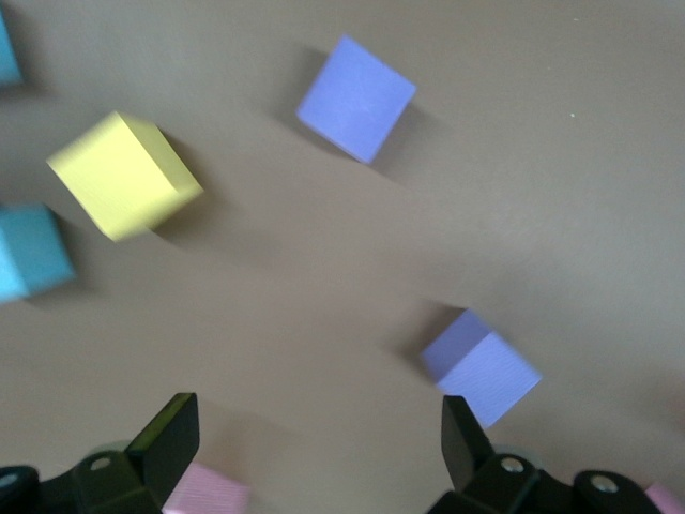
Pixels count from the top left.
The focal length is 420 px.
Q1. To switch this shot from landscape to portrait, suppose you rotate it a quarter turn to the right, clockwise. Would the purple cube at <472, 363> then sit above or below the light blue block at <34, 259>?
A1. below

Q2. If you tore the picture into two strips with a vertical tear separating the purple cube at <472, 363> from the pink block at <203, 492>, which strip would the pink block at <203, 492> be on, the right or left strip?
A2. left

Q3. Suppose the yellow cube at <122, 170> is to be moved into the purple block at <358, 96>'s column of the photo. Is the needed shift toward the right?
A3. yes

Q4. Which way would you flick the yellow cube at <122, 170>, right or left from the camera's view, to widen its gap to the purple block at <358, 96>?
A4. left

